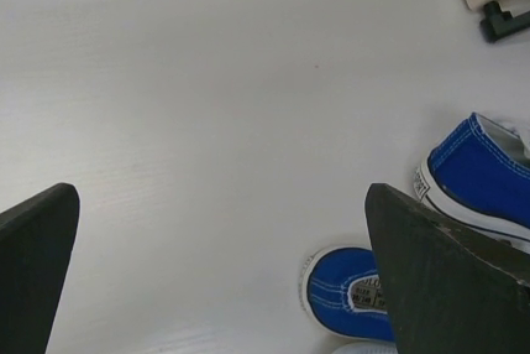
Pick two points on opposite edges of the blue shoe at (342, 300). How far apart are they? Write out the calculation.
Actual size ≈ 6.3 cm
Endpoints: (330, 248), (351, 337)
Size in pixels = √((351 - 330)² + (337 - 248)²) = 91 px
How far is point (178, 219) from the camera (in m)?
0.375
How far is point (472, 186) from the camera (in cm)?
34.7
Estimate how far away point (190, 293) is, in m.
0.365
